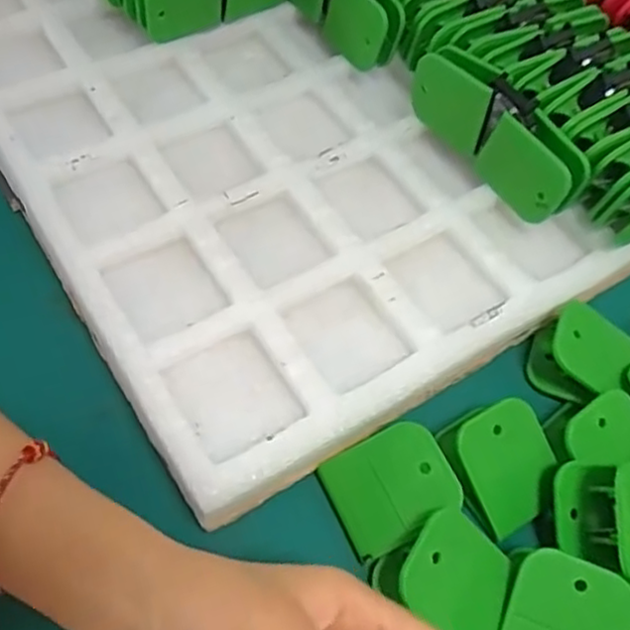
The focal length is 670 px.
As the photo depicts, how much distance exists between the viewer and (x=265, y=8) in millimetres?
468

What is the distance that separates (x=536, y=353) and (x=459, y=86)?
0.157m

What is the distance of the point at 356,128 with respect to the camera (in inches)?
16.64

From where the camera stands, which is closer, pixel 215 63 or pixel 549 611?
pixel 549 611

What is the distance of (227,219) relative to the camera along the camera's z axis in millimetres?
379

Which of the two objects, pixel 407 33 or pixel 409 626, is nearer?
pixel 409 626

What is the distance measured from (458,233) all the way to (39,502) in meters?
0.263

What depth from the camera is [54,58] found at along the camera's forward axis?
1.368 ft

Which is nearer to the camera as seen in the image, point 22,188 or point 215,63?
point 22,188

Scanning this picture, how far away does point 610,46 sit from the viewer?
0.419 meters

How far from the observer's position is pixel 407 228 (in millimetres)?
390

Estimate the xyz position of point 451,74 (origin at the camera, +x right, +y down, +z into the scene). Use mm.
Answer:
(78, -139, 392)

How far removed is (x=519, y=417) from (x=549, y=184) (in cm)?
13.0

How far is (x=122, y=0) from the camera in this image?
42.6 cm

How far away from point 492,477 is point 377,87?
25.7 cm

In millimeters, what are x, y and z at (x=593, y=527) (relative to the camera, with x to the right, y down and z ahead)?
(125, 96, 332)

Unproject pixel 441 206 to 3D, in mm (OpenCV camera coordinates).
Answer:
(72, -63, 398)

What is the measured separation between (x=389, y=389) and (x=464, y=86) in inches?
7.17

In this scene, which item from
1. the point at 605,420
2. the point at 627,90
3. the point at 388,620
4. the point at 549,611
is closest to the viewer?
the point at 388,620

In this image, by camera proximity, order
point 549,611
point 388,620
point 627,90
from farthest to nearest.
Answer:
point 627,90, point 549,611, point 388,620

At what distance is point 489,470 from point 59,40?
37.7 centimetres

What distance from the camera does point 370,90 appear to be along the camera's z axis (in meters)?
0.445

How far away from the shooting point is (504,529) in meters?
0.334
